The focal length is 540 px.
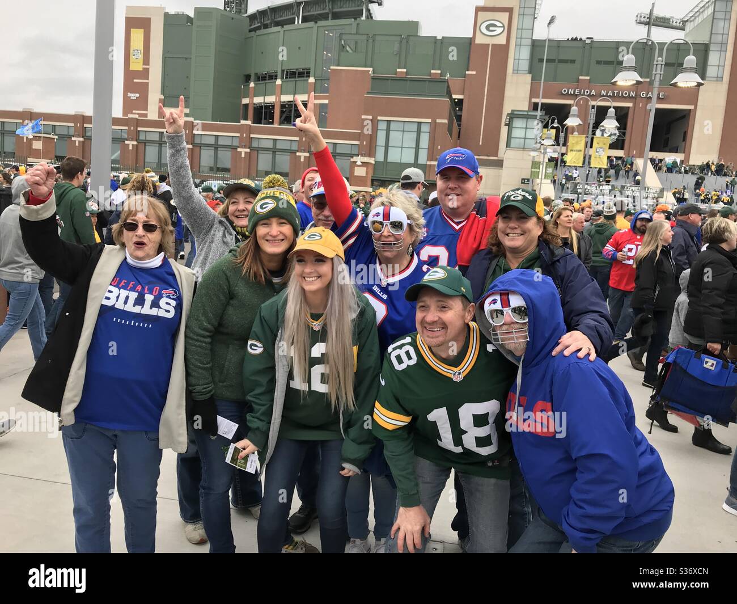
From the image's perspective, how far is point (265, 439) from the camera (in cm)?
288

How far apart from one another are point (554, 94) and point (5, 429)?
56.0m

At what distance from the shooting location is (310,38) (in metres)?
56.2

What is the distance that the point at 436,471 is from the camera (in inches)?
112

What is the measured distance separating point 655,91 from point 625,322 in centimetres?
988

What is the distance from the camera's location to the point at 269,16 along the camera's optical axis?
63000 mm

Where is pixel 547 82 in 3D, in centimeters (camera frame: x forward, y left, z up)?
(5219, -1727, 2111)

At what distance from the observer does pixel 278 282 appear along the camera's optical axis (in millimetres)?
3127

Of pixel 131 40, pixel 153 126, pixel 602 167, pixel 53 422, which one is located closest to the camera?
pixel 53 422

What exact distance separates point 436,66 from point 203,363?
55108 mm

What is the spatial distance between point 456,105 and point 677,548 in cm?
5391

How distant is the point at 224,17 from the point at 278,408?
66.1m

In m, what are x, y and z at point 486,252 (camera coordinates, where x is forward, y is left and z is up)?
(3.26, -0.71, 0.30)

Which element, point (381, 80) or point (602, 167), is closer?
point (602, 167)

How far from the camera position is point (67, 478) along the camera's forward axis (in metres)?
4.18

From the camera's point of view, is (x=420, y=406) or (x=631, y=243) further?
(x=631, y=243)

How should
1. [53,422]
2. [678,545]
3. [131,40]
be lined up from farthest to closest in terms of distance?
1. [131,40]
2. [53,422]
3. [678,545]

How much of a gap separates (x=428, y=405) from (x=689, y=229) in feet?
23.6

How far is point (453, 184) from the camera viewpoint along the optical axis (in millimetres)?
3461

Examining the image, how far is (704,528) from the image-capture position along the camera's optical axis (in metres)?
4.18

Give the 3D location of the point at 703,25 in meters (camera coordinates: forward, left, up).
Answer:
(54.50, -33.70, 27.75)

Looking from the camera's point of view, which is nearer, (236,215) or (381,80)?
(236,215)

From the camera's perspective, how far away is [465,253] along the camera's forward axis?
3.45m
